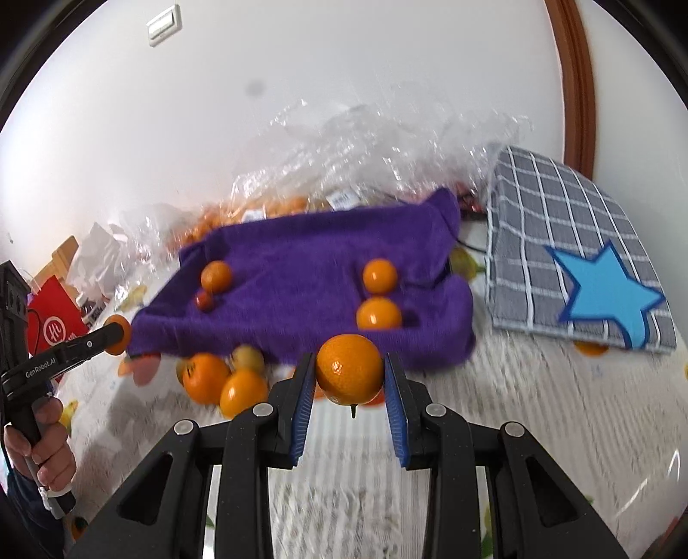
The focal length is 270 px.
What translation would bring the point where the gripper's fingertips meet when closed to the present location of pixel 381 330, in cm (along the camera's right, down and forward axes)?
(2.0, -1.1, 4.7)

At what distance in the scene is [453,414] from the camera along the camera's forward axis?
72mm

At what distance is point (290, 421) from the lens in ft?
0.233

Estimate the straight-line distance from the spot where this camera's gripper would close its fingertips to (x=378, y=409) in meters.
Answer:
0.062

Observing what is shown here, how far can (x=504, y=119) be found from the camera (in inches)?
10.78

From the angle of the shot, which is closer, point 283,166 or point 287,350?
point 287,350

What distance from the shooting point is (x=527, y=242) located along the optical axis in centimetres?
23.9

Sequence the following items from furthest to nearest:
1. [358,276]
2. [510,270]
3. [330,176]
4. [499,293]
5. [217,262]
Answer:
1. [330,176]
2. [217,262]
3. [358,276]
4. [510,270]
5. [499,293]

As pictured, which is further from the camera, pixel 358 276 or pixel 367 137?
pixel 367 137

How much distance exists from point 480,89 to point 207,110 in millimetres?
525

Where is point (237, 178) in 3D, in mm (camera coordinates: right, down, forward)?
(-209, -214, 431)

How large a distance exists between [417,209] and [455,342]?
0.199m

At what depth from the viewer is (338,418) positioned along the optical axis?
0.169 m

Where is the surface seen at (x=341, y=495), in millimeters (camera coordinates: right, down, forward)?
(-5, 123, 126)

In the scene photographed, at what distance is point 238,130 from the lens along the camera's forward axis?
0.412 metres

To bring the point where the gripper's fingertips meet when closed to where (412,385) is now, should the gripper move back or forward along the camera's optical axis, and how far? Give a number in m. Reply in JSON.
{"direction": "back", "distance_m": 0.036}

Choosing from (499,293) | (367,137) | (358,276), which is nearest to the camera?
(499,293)

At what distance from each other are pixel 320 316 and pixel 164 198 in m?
0.560

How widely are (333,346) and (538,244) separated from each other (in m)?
0.259

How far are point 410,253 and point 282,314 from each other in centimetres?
15.4

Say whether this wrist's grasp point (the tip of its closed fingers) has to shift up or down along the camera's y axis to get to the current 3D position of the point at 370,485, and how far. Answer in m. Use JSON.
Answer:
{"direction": "down", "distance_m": 0.080}

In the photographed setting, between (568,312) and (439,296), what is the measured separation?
11.8 centimetres

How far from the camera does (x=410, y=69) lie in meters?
0.331

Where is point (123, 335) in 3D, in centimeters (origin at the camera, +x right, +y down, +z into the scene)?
(-20.5, 3.9, 17.3)

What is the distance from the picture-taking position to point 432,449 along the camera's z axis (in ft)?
0.207

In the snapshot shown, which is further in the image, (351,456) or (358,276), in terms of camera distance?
(358,276)

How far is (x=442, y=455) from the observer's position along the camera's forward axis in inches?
2.21
